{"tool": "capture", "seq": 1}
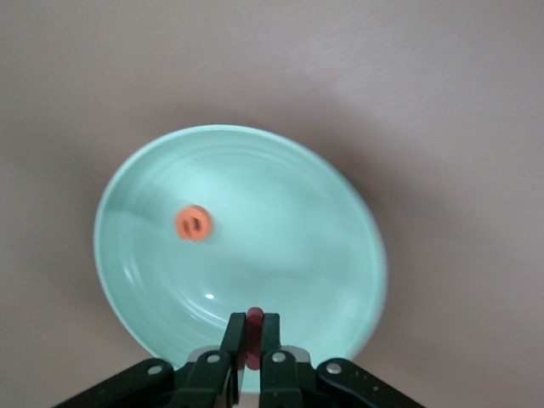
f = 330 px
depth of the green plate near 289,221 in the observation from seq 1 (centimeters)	22
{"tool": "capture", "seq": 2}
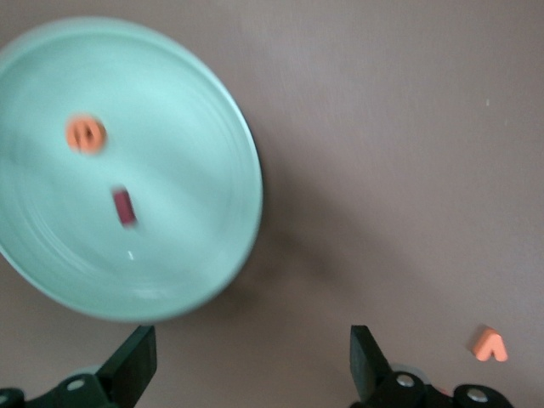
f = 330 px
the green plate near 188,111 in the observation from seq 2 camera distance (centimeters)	22
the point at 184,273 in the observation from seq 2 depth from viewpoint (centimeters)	24
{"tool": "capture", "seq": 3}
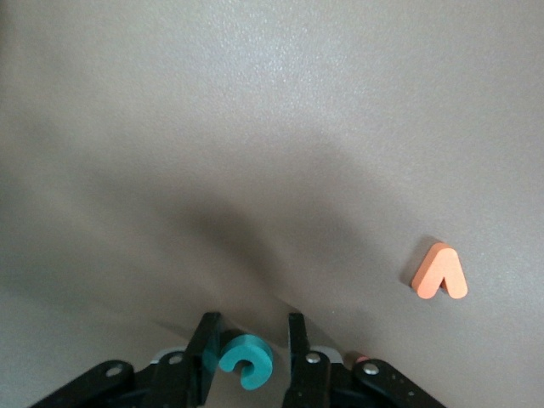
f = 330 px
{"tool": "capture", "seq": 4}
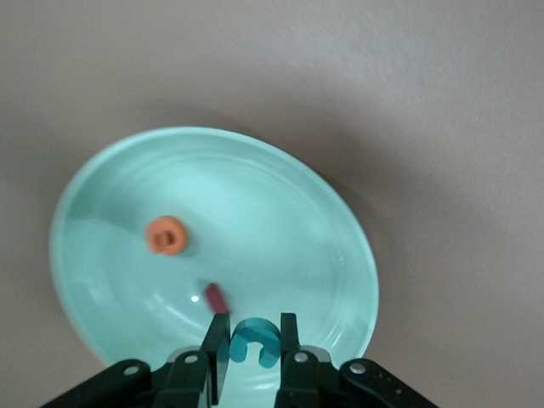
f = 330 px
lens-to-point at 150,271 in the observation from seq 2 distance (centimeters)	25
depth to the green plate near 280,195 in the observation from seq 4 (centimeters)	18
